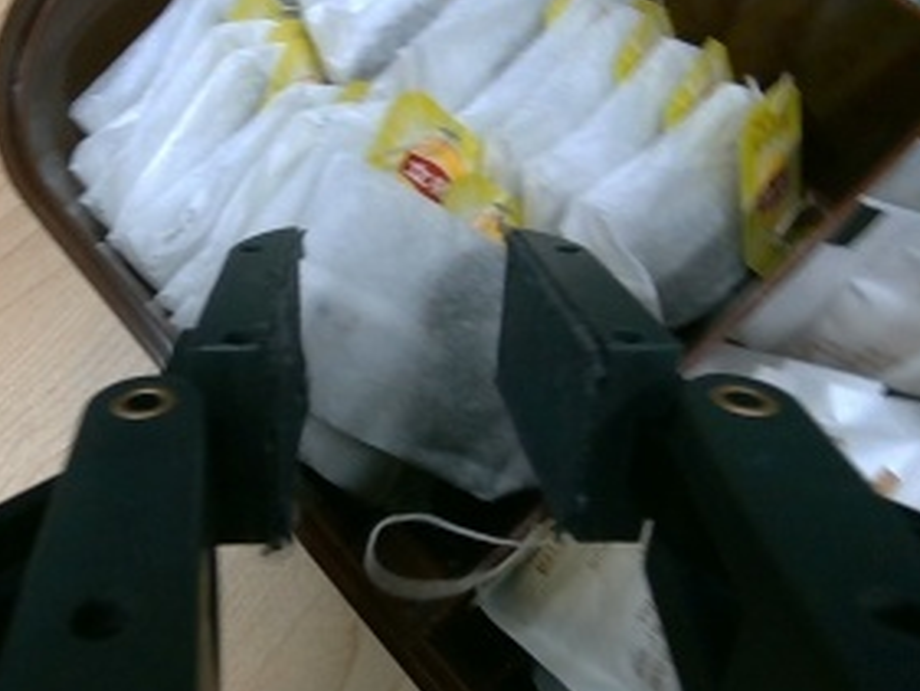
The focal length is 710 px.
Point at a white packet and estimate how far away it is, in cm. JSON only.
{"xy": [450, 60], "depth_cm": 13.9}
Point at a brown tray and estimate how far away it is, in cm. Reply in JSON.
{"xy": [905, 83], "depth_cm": 12.2}
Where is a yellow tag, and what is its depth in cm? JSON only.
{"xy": [767, 145], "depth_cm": 13.5}
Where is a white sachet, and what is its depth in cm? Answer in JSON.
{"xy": [368, 21], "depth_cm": 15.0}
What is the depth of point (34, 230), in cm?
18.4
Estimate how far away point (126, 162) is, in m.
0.137
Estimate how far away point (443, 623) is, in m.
0.098
